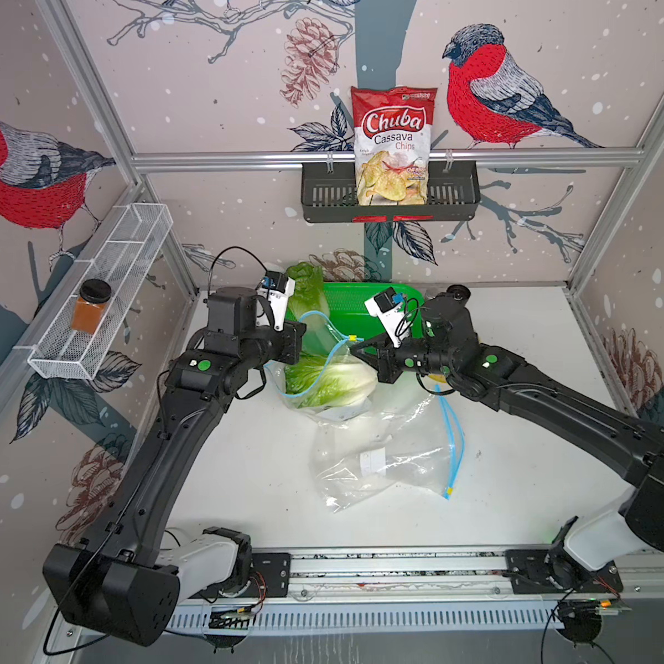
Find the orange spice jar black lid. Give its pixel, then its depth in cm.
(88, 311), 68.4 cm
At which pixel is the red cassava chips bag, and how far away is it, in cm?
(391, 128), 86.6 cm
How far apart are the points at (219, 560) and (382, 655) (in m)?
0.33
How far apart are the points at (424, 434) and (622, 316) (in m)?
0.68
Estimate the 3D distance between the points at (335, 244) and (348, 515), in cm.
72.4
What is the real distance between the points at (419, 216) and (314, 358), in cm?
40.0
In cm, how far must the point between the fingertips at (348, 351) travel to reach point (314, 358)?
7.9
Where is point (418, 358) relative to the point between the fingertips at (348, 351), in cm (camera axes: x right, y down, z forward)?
11.4, 0.5, -8.9
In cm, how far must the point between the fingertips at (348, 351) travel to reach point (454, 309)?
22.7
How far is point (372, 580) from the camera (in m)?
0.75
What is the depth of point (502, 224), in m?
1.15
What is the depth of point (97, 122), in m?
0.86
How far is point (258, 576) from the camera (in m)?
0.74
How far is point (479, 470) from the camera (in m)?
0.88
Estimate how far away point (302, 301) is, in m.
1.03
